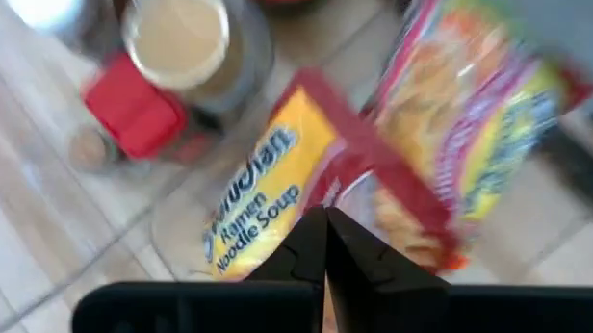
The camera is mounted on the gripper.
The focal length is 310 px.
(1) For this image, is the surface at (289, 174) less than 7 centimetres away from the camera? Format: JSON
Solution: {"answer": false}
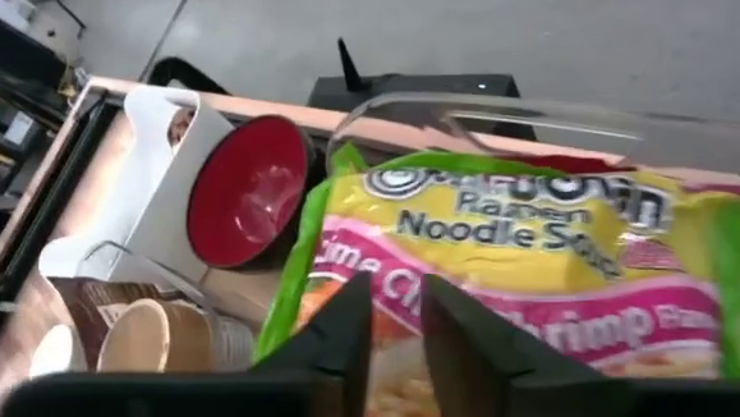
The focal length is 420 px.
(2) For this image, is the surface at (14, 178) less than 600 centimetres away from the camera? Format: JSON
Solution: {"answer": true}
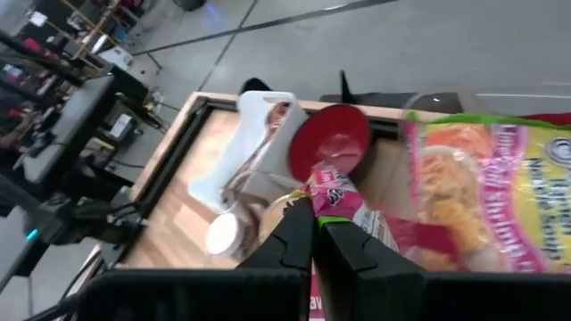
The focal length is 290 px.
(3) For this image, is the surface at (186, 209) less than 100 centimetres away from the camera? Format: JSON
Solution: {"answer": true}
